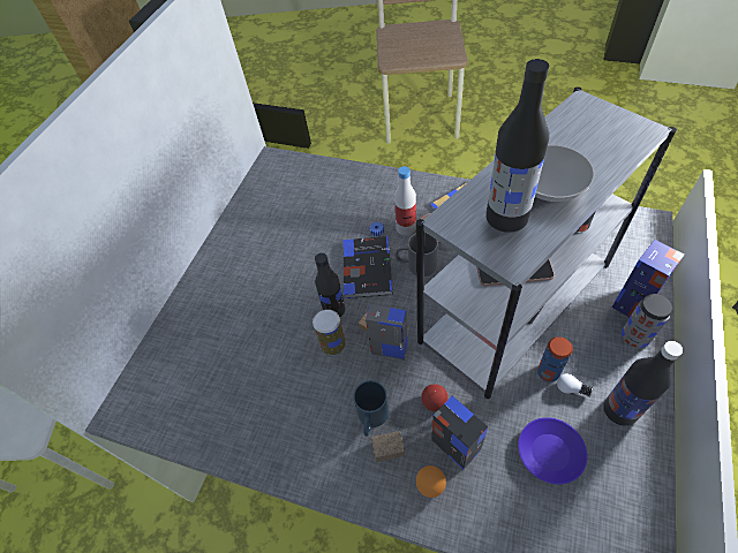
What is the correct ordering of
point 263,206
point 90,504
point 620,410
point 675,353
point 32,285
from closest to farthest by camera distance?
point 675,353 < point 32,285 < point 620,410 < point 263,206 < point 90,504

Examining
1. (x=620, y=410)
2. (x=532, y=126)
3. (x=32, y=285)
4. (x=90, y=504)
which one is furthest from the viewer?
(x=90, y=504)

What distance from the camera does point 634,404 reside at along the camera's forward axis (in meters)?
1.063

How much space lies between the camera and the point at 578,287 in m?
1.352

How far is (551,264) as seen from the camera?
3.721ft

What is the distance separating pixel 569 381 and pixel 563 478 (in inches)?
8.36

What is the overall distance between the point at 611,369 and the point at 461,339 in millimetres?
358

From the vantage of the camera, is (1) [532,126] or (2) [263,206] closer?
(1) [532,126]

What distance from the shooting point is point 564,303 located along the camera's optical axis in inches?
52.27

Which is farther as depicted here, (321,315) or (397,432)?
(321,315)

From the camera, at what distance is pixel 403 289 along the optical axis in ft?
4.641

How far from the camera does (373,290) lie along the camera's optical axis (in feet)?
4.585

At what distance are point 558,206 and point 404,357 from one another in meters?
0.540

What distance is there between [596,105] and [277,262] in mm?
914

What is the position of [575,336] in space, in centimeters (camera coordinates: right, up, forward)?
(51.7, -15.1, 129.0)

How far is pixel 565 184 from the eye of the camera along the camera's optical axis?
0.963m

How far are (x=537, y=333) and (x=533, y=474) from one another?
0.345m

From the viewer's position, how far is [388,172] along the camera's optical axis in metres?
1.686

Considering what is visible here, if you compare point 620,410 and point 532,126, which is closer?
point 532,126

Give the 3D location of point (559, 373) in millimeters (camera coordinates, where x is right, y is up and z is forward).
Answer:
(441, -225, 1194)

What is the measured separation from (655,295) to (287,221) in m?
1.019

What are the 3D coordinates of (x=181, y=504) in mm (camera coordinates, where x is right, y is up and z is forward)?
(-675, -821, 1861)

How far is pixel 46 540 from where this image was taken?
182.6cm
